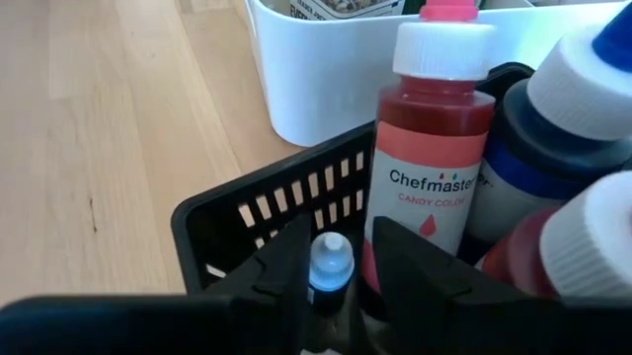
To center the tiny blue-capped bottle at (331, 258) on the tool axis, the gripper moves 5 millimeters left and 8 millimeters down.
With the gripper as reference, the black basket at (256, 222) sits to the left.
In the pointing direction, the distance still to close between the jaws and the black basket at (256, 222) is 10 millimeters.
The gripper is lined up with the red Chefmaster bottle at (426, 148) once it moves 22 millimeters right and 30 millimeters up.
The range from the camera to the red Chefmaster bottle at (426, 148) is 94 millimeters.
